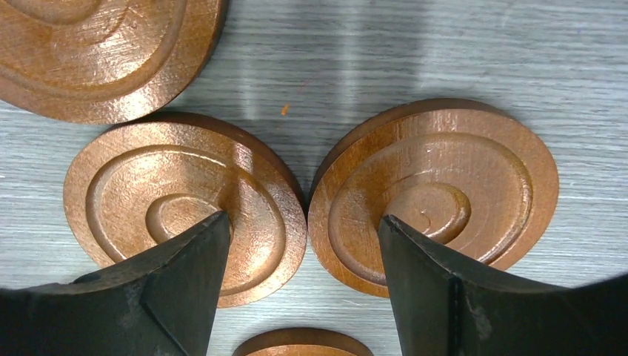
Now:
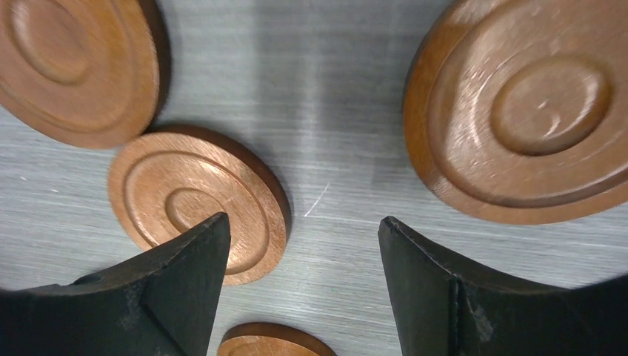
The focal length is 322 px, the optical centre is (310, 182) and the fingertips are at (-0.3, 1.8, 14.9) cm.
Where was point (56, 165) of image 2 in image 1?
[7, 136]
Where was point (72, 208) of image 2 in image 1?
[29, 201]
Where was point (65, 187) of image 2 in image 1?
[20, 169]
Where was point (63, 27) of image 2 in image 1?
out of view
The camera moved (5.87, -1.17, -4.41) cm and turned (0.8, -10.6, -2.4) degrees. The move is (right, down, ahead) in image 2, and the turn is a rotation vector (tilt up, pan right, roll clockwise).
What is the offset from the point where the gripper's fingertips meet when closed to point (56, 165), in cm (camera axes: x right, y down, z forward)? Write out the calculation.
Match in image 1: (7, 136)
Lens distortion: small
Corrected for the turn = (7, 136) rotated by (-0.8, 10.6, 2.4) degrees = (106, 137)
Shift in x = 106 - 56 = 50 px
Pixels from centre = 106 - 310 = -204 px
Depth = (focal length × move right - pixels from centre × move ahead) / shift = (322 × 5.87 - (-204) × (-4.41)) / 50 = (1890.14 - 899.64) / 50 = 990.5 / 50 = 19.8 cm
Right of the camera ≈ -15.8 cm
Down from the camera ≈ -1.0 cm
From the fingertips = (right, down, depth) - fingertips = (-15.8, -1.0, 19.8) - (-0.3, 1.8, 14.9) = (-15.5, -2.8, 4.9) cm
Between the fingers? no
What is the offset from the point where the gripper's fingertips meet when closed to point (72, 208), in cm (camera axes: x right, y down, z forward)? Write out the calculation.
Match in image 1: (29, 201)
Lens distortion: small
Corrected for the turn = (29, 201) rotated by (-0.8, 10.6, 2.4) degrees = (120, 194)
Shift in x = 120 - 72 = 48 px
Pixels from centre = 120 - 310 = -190 px
Depth = (focal length × move right - pixels from centre × move ahead) / shift = (322 × 5.87 - (-190) × (-4.41)) / 48 = (1890.14 - 837.9) / 48 = 1052.24 / 48 = 21.9 cm
Right of the camera ≈ -16.4 cm
Down from the camera ≈ 1.8 cm
From the fingertips = (right, down, depth) - fingertips = (-16.4, 1.8, 21.9) - (-0.3, 1.8, 14.9) = (-16.1, 0.0, 7.0) cm
Between the fingers? no
